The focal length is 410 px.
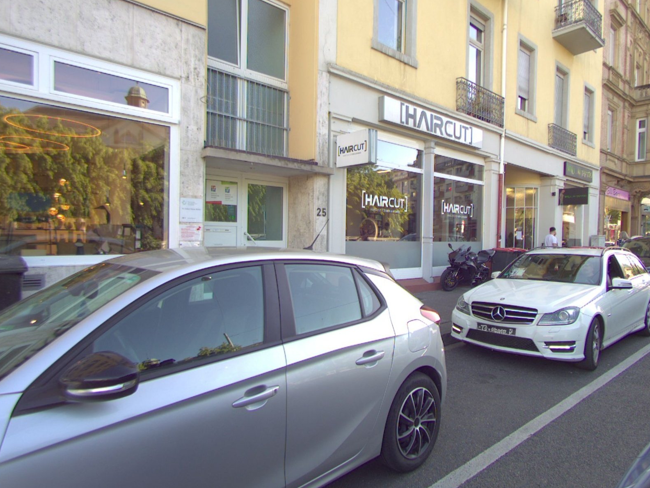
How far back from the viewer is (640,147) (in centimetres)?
2065

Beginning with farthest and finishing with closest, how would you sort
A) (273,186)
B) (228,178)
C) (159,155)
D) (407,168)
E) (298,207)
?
1. (407,168)
2. (273,186)
3. (298,207)
4. (228,178)
5. (159,155)

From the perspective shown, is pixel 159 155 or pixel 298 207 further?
pixel 298 207

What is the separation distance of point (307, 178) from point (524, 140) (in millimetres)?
8698

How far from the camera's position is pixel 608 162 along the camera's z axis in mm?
18280

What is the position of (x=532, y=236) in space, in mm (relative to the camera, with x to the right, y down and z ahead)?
(8532, -287, 16519)

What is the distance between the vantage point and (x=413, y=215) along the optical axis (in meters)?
10.2

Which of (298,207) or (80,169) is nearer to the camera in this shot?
(298,207)

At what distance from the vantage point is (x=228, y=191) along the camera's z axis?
7.52 metres

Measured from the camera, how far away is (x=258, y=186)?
9.35 meters

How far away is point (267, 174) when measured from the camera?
802 centimetres

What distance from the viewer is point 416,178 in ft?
33.3

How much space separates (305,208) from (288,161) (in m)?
1.16

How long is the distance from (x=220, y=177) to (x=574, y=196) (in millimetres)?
13294

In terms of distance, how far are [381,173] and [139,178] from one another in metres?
10.2

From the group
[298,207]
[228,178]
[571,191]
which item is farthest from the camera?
[571,191]

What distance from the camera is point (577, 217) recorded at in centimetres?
1755

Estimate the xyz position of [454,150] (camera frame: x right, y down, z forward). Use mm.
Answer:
(3515, -2436, 10906)

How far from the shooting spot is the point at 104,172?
33.7 feet

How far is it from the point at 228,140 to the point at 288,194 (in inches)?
62.1

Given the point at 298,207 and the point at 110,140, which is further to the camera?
the point at 110,140

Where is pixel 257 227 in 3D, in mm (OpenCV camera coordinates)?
(-1549, -369, 9410)

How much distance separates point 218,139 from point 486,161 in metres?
8.15
